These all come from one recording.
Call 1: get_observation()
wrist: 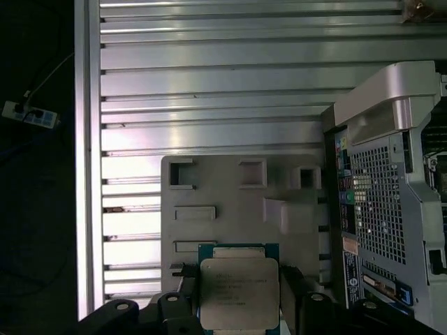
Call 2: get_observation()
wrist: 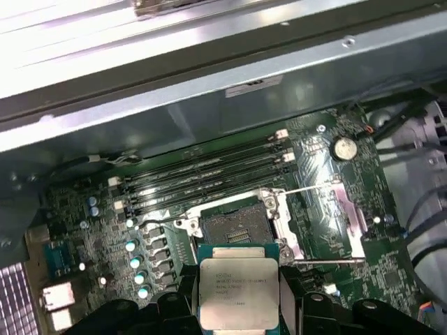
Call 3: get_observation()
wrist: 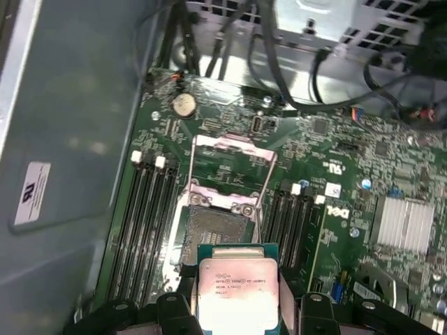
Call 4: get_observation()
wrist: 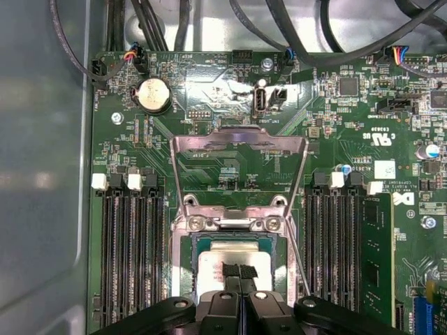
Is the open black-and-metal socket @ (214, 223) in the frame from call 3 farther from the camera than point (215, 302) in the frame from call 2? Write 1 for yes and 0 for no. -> 1
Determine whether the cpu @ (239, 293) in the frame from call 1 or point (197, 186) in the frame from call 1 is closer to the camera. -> The cpu @ (239, 293) in the frame from call 1.
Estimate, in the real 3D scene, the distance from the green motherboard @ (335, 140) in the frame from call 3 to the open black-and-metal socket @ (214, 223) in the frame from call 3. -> ~13.2 cm.
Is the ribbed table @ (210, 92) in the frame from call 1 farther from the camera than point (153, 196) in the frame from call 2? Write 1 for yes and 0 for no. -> 1
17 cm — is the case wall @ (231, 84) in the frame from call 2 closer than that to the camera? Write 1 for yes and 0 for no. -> 1
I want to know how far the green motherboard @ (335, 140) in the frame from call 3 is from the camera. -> ~25.0 cm.
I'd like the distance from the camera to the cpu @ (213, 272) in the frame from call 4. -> ~16.2 cm.
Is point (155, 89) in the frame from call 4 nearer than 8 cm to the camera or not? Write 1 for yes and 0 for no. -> 0
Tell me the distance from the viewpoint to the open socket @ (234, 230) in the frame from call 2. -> ~24.4 cm.
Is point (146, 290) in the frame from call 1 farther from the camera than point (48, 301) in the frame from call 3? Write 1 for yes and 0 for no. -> 1
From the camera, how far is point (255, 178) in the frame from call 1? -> ~38.4 cm.
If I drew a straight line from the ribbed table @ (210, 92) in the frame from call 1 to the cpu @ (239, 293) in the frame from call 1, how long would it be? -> ~31.0 cm.
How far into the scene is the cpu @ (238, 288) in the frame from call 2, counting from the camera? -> ~15.1 cm.
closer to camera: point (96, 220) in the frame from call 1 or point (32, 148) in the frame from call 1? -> Point (96, 220) in the frame from call 1.
